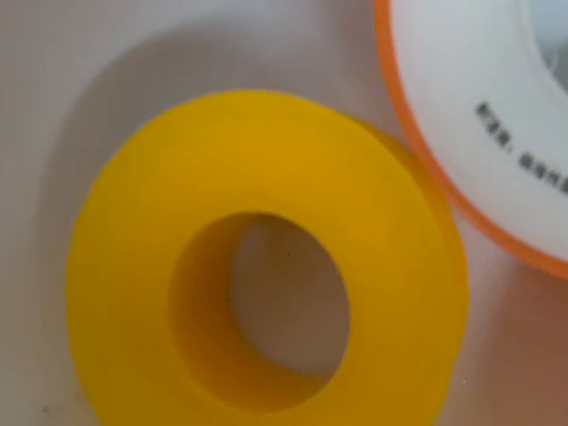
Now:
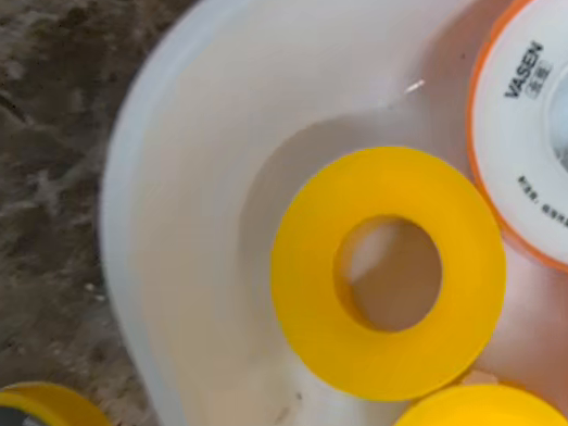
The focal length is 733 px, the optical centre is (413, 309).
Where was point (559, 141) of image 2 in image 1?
[551, 35]
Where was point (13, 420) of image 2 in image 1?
out of view
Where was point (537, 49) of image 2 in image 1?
out of view
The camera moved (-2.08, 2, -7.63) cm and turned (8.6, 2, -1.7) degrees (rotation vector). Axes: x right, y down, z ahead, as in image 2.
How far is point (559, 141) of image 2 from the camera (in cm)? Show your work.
Same point in image 1: (551, 35)
Lens distortion: small, but non-square pixels can throw off triangulation
Estimated depth ≈ 19.4 cm
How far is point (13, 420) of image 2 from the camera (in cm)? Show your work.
Same point in image 1: out of view, so can't triangulate
Estimated depth ≈ 19.4 cm
